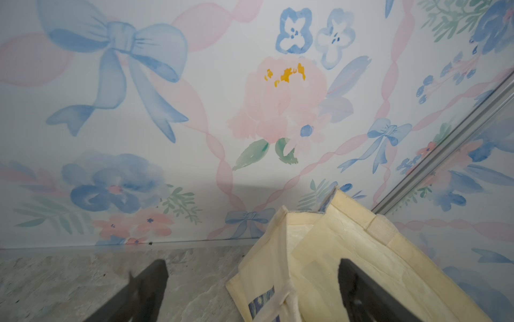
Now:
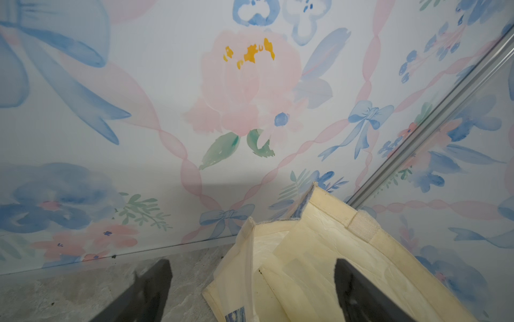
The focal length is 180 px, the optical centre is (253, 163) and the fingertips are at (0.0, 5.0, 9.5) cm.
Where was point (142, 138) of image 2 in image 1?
[193, 139]
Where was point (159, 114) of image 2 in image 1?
[209, 120]
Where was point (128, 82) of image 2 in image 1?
[191, 94]
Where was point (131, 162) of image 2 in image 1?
[180, 159]
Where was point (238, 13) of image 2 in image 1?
[280, 44]
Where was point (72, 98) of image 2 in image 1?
[151, 105]
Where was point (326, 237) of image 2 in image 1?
[346, 238]
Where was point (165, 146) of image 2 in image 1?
[209, 147]
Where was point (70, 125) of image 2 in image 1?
[144, 125]
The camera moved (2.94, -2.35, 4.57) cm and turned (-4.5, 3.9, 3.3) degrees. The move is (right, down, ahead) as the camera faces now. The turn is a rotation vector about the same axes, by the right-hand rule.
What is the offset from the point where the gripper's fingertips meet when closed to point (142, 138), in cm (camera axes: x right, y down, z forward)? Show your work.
Same point in image 1: (193, 139)
Lens distortion: small
With the camera's turn undone = (193, 139) rotated by (4.5, -3.9, -3.3) degrees = (176, 128)
Shift in x = 176 - 142 = 34 px
Pixels from centre = 176 - 253 = -77 px
Depth = (focal length * move right - pixels from centre * move ahead) / shift = (180 * 2.94 - (-77) * 4.57) / 34 = (529.2 - (-351.89)) / 34 = 881.09 / 34 = 25.9 cm
Right of the camera: about -16.0 cm
Down from the camera: about -3.4 cm
From the fingertips = (right, down, depth) - fingertips = (-16.0, -3.4, 25.9) - (0.0, 5.0, 9.5) = (-16.0, -8.4, 16.4) cm
If I closed now, would that point be between the fingertips? no
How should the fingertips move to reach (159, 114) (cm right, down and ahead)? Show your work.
Same point in image 1: (209, 120)
Lens distortion: small
With the camera's turn undone = (209, 120) rotated by (4.5, -3.9, -3.3) degrees = (192, 107)
Shift in x = 192 - 159 = 33 px
Pixels from centre = 192 - 253 = -61 px
Depth = (focal length * move right - pixels from centre * move ahead) / shift = (180 * 2.94 - (-61) * 4.57) / 33 = (529.2 - (-278.77)) / 33 = 807.97 / 33 = 24.5 cm
Right of the camera: about -12.8 cm
Down from the camera: about -6.4 cm
From the fingertips = (right, down, depth) - fingertips = (-12.8, -6.4, 24.5) - (0.0, 5.0, 9.5) = (-12.8, -11.4, 15.0) cm
If I closed now, would that point be between the fingertips? no
